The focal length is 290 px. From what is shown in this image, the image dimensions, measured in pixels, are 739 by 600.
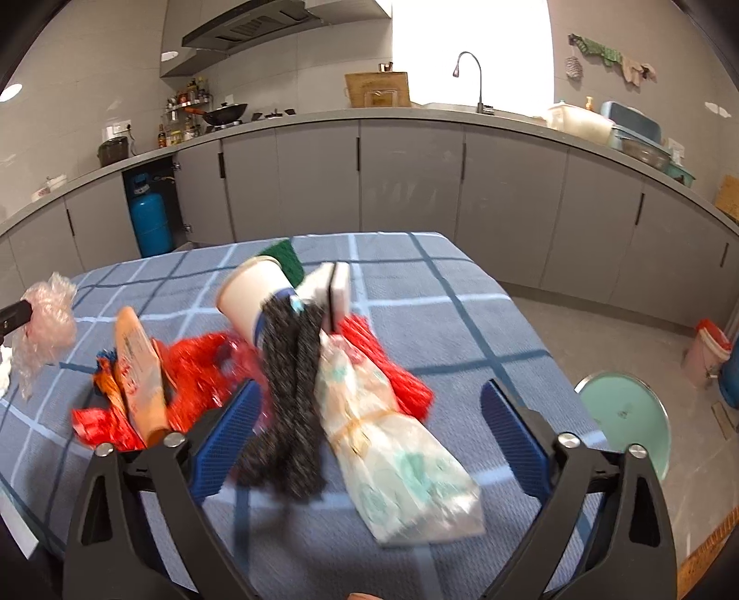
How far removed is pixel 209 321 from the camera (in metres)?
0.28

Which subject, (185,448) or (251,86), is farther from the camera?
(251,86)

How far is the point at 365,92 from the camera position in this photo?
49.64 inches

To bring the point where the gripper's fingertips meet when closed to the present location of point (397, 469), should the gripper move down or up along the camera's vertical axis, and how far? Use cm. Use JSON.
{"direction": "down", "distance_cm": 4.0}

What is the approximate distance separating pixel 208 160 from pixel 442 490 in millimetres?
1781

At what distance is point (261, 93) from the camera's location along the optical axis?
1.51 m

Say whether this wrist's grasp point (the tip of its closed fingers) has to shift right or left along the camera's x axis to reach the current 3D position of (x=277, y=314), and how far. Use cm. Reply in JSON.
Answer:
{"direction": "left", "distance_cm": 5.6}

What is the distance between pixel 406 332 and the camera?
0.28m

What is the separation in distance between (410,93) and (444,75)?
0.23 metres

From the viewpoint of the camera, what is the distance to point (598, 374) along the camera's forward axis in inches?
12.32

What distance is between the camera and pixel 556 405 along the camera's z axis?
0.19 m

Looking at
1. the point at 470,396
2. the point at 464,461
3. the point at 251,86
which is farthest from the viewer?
the point at 251,86

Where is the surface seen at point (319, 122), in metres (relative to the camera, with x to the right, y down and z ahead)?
(-0.223, -0.788, 1.044)

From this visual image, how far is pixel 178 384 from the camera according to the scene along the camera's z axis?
0.17 m

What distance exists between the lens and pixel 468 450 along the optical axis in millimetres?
171

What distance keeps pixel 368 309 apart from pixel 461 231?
95.7cm

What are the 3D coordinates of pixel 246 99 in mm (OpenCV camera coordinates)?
(-920, -1516, 1559)

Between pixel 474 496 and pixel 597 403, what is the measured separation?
1.286ft

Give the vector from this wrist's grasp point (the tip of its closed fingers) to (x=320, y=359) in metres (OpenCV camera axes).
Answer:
(-0.031, -0.003, 0.038)

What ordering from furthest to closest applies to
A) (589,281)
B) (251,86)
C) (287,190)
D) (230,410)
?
(251,86)
(287,190)
(589,281)
(230,410)

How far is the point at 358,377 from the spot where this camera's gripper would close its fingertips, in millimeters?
50

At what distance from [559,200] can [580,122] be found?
358 mm

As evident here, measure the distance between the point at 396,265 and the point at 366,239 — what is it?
101 mm

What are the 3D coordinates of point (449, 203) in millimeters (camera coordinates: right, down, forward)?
(322, -409, 1083)

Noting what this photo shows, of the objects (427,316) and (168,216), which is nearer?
(427,316)

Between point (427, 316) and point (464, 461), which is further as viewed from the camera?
point (427, 316)

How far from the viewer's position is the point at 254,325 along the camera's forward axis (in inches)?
7.84
